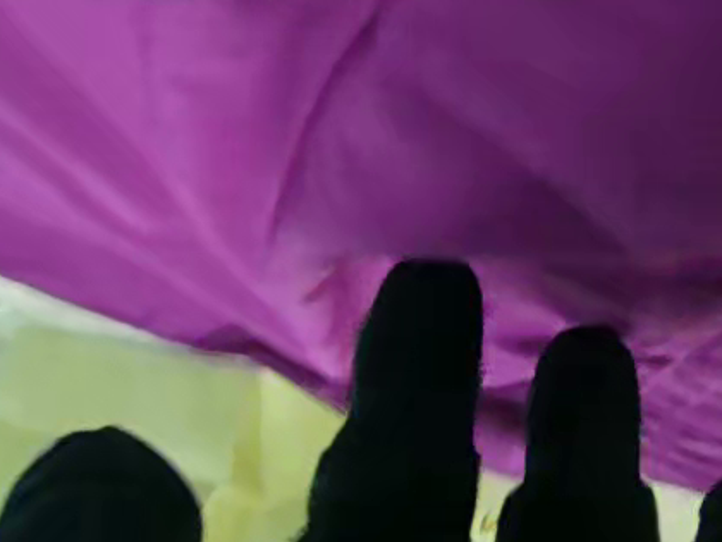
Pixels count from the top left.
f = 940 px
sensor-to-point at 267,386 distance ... 46 centimetres
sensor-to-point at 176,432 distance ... 46 centimetres
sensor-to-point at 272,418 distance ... 46 centimetres
